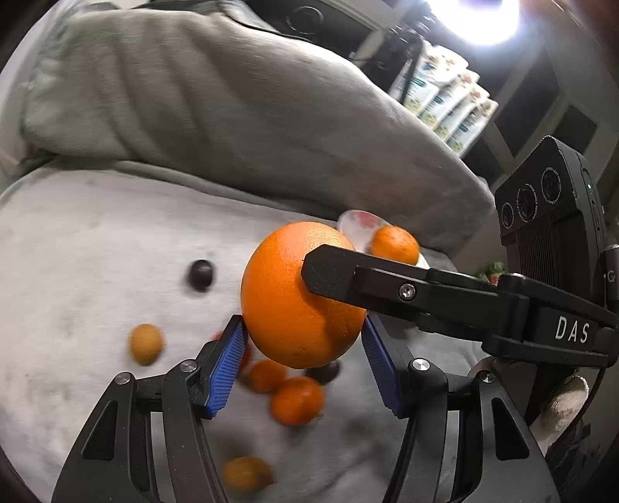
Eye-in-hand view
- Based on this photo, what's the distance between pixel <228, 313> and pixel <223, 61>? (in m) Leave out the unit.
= 0.225
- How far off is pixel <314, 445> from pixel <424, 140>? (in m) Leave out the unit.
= 0.358
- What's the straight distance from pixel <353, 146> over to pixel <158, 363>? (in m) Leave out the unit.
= 0.278
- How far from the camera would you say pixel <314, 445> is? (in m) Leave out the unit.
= 0.134
